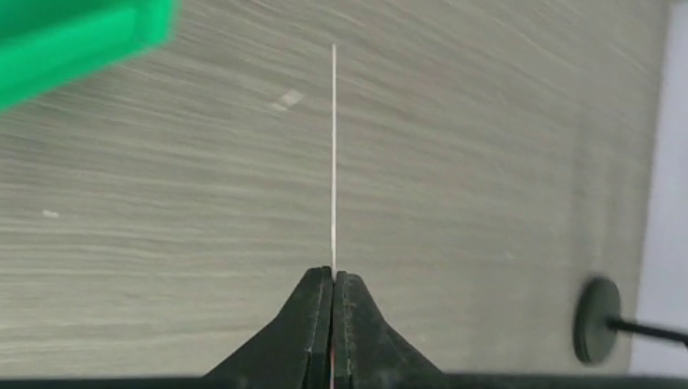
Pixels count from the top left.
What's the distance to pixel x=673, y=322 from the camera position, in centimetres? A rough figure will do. 85
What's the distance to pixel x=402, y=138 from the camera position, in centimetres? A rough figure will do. 47
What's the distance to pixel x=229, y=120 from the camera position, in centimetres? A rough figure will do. 36
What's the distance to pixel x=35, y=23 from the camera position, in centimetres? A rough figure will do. 28
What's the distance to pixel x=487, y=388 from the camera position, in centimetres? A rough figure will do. 3
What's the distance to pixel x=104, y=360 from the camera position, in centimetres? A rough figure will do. 31
